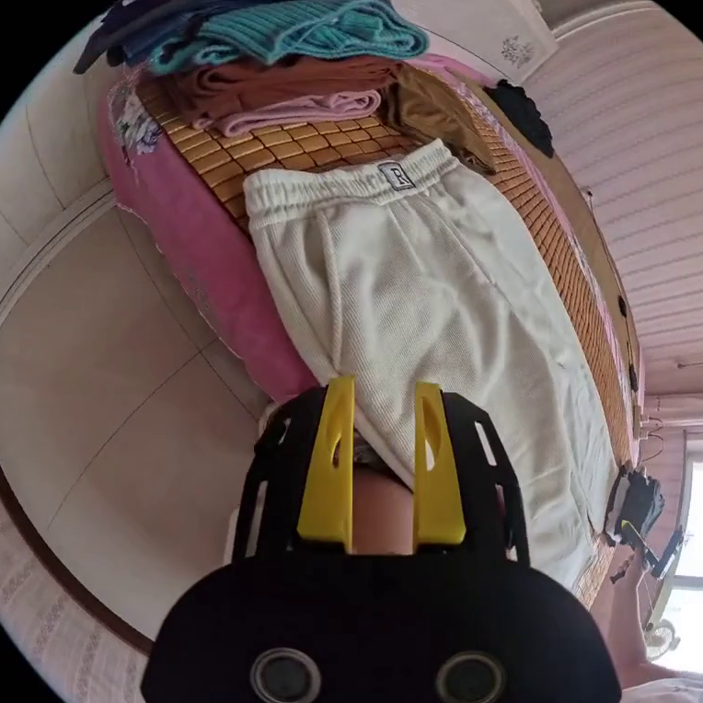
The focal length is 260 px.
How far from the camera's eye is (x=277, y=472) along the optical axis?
7.4 cm

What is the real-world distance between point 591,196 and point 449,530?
2067mm

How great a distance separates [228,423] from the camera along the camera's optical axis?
0.656 meters

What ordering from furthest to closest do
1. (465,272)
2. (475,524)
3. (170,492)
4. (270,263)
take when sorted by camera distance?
1. (170,492)
2. (465,272)
3. (270,263)
4. (475,524)

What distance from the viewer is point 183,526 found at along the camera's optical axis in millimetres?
537

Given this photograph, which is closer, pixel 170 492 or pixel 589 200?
pixel 170 492

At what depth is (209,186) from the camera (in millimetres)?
213

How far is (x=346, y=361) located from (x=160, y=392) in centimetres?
65.0

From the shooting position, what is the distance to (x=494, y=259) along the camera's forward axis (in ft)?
1.150

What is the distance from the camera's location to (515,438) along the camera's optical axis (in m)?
0.307

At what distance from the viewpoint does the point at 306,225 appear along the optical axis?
227 millimetres

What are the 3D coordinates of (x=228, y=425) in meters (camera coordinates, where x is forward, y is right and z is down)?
(0.654, -0.341, 0.193)

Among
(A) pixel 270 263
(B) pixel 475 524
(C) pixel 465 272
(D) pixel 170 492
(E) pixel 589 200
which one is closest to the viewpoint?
(B) pixel 475 524

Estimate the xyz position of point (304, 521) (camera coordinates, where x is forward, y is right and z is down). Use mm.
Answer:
(60, -14, 45)

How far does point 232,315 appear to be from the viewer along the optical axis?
249 mm

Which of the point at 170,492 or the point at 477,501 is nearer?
the point at 477,501

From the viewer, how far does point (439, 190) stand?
12.75 inches

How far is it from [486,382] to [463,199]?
0.901ft

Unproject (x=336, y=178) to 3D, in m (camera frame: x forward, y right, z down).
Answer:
(0.250, -0.022, -0.189)

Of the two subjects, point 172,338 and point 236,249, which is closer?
point 236,249

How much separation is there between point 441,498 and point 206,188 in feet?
1.015

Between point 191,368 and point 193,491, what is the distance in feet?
1.094

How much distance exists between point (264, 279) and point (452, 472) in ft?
0.713
